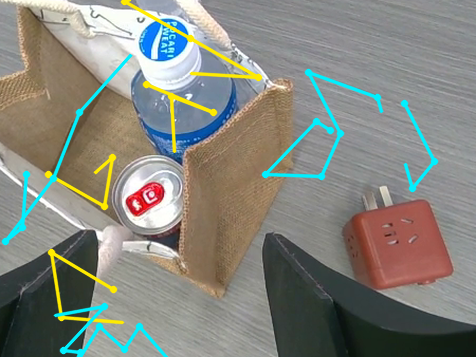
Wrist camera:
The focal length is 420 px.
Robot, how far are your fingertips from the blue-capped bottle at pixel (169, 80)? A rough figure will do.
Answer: about 92 millimeters
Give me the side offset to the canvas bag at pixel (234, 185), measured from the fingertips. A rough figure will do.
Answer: right by 39 millimeters
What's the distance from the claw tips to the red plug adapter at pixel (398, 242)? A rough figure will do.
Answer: about 210 millimeters
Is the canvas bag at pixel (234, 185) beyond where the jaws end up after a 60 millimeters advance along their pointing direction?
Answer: yes
